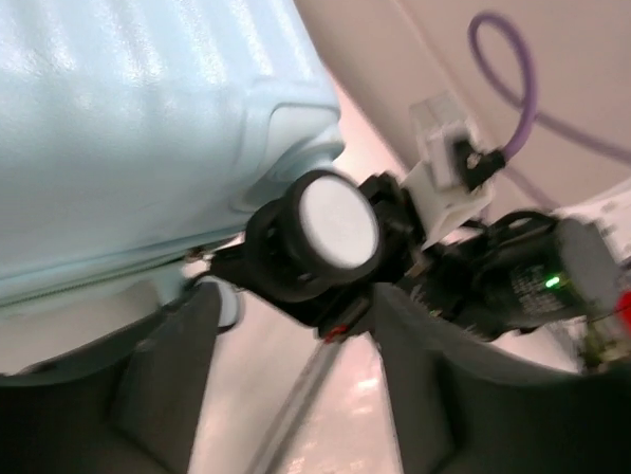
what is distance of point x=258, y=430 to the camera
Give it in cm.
37.2 cm.

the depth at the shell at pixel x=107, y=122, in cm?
13.8 cm.

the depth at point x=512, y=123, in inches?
26.9 in.

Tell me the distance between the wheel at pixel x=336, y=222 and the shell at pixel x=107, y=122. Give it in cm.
10.2 cm.

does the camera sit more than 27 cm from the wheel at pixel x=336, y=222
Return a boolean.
False

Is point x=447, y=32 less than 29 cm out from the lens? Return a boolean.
False

